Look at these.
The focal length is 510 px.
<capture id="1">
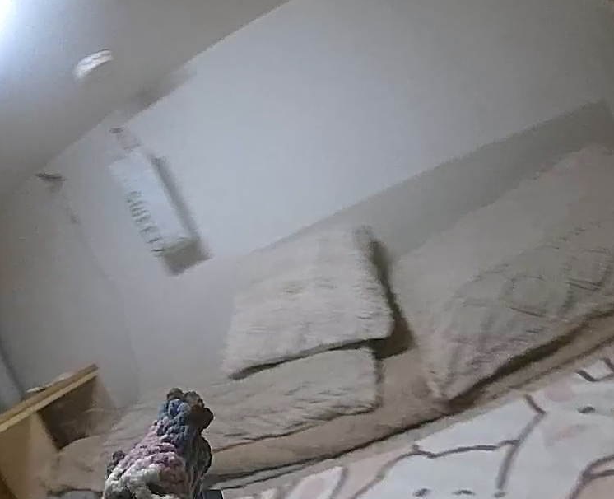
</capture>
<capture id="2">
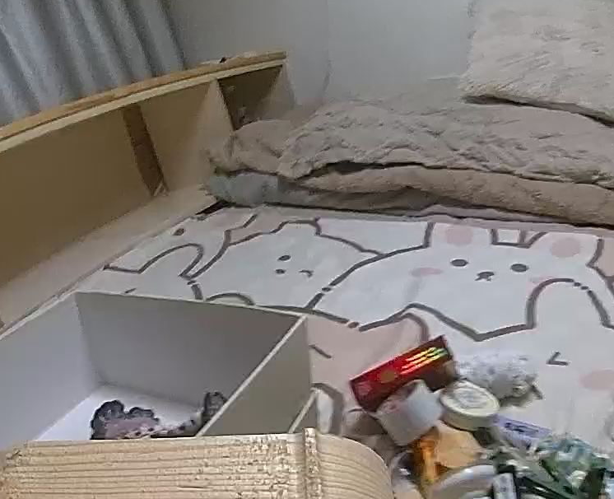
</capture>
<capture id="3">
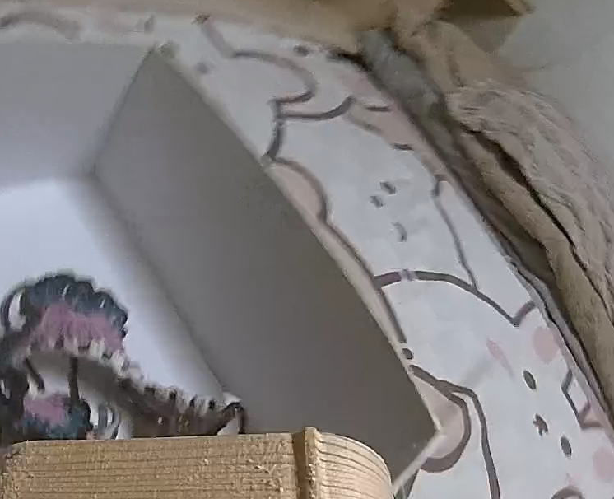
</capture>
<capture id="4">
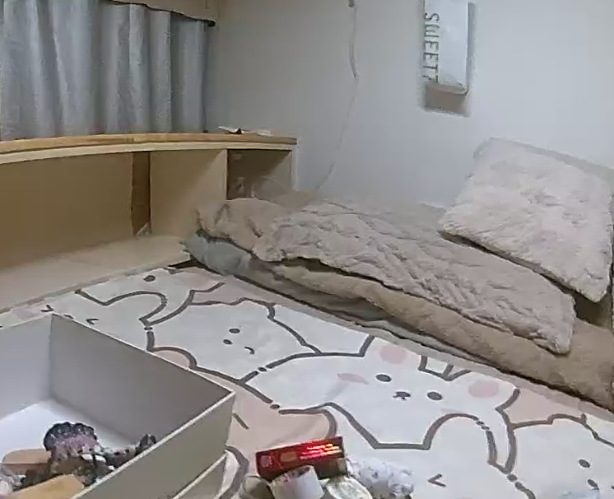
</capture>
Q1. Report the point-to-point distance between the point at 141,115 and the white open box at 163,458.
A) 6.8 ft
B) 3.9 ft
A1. B

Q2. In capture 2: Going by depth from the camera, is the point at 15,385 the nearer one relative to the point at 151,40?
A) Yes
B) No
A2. A

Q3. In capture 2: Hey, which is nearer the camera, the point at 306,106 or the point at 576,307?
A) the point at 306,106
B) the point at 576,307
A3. B

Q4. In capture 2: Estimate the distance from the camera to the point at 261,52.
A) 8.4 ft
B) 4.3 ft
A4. B

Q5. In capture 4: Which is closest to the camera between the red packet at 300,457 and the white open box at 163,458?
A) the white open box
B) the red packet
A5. A

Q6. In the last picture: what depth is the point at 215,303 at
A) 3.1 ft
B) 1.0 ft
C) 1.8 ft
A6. A

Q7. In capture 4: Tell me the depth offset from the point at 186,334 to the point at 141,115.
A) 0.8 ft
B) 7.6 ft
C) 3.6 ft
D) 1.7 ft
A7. D

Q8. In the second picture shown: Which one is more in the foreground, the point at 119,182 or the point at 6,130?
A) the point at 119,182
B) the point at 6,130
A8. B

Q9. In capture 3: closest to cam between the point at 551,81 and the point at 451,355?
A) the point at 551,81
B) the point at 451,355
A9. B

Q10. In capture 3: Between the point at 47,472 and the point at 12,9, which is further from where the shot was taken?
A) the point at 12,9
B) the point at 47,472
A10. A

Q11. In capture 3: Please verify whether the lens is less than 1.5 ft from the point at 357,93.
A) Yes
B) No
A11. B

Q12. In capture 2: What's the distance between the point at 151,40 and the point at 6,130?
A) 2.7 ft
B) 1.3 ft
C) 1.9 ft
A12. A

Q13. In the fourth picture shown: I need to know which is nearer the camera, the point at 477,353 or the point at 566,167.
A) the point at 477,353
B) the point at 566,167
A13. A

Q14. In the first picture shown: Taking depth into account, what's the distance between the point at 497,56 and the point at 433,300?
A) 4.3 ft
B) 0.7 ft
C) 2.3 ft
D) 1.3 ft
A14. C

